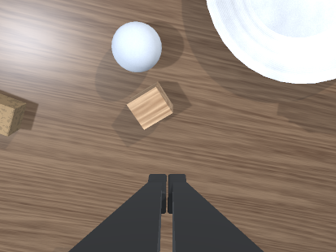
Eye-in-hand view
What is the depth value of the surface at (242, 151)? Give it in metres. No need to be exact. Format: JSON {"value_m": 0.27}
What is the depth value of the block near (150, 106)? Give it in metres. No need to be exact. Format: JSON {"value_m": 0.23}
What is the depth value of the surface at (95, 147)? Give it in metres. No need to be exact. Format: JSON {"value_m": 0.28}
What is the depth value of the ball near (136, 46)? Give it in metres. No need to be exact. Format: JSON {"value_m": 0.20}
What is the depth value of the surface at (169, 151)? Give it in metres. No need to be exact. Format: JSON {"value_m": 0.28}
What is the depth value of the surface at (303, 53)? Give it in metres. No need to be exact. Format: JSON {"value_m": 0.23}
